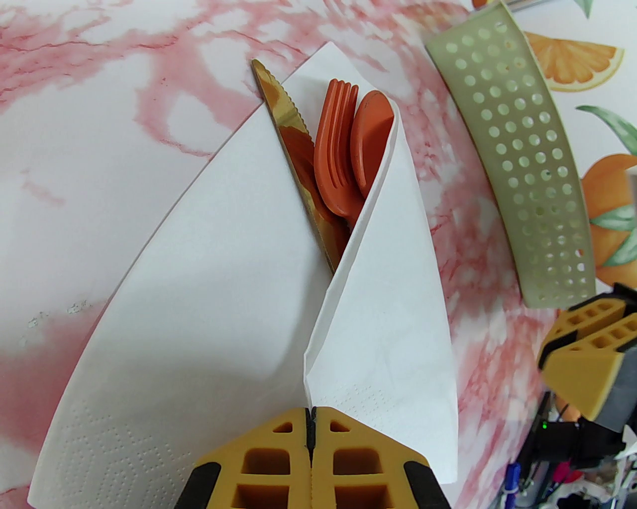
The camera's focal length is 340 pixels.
fingers-to-spoon vertical offset, tool frame (m)	up by 0.070
end effector lateral offset to the gold serrated knife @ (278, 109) (m)	left by 0.003
wrist-cam vertical offset from the gripper axis to the white paper napkin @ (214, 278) (m)	up by 0.038
TCP move to the orange-red fork (L/R, U/D, F/B) (m)	right by 0.015 / up by 0.064 / forward by 0.054
TCP lateral offset to the white paper napkin (m)	left by 0.020
the spoon side relative to gripper (left/right)	right
the gold serrated knife range from camera (m)	0.106
